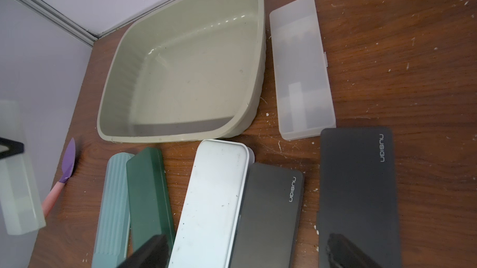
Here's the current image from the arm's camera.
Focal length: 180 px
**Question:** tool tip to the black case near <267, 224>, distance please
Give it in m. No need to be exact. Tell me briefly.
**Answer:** 0.12 m in a straight line.

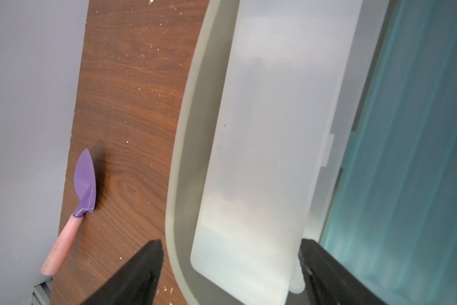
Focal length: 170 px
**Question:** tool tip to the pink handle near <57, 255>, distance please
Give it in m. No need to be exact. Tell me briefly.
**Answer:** 0.35 m in a straight line.

